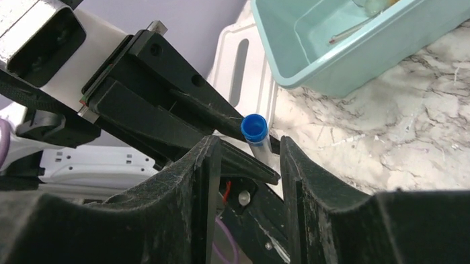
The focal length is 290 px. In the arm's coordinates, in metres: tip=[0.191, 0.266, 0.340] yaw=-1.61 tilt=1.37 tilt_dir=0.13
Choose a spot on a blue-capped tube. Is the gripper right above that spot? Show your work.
Blue-capped tube: at (253, 125)
Spot straight below the gripper: (423, 199)
Gap right in the image ≈ 0.012 m (measured parallel to the ground, though from here the point appears left of the landing spot)
Gap up in the image ≈ 0.002 m
Image right, in the arm's axes = (cos(yaw), sin(yaw)) = (cos(-1.61), sin(-1.61)) = (-0.039, -0.999)
Image up, in the arm's axes = (-sin(yaw), cos(yaw)) = (0.999, -0.039)
Move = gap right · image right + gap up · image up = 0.012 · (-0.039, -0.999) + 0.002 · (0.999, -0.039) = (0.002, -0.012) m
New position = tip + move = (0.191, 0.266) + (0.002, -0.012) = (0.193, 0.254) m
Length of the move = √(0.002² + (-0.012)²) = 0.012 m
Lined up (within 0.02 m)? 0.012 < 0.02, so yes
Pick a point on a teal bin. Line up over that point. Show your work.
Teal bin: at (304, 9)
Spot straight below the gripper: (423, 199)
Gap right in the image ≈ -0.108 m
Gap up in the image ≈ 0.340 m
Image right, in the arm's axes = (cos(yaw), sin(yaw)) = (cos(-1.61), sin(-1.61)) = (-0.039, -0.999)
Image up, in the arm's axes = (-sin(yaw), cos(yaw)) = (0.999, -0.039)
Move = gap right · image right + gap up · image up = -0.108 · (-0.039, -0.999) + 0.340 · (0.999, -0.039) = (0.344, 0.095) m
New position = tip + move = (0.191, 0.266) + (0.344, 0.095) = (0.535, 0.361) m
Length of the move = √(0.344² + 0.095²) = 0.357 m
Lined up to begin with (within 0.02 m)? 0.357 ≥ 0.02, so no
